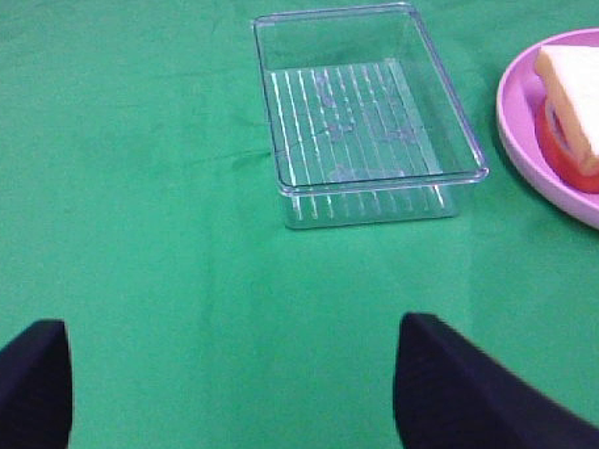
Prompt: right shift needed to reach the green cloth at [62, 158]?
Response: No

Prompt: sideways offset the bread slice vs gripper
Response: Right by 254 millimetres

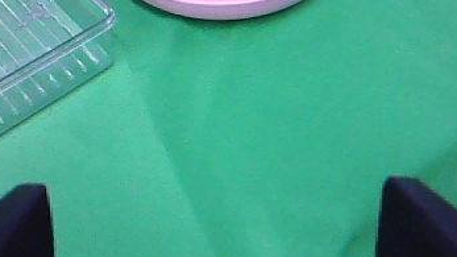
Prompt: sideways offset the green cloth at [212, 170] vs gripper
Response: Right by 4 millimetres

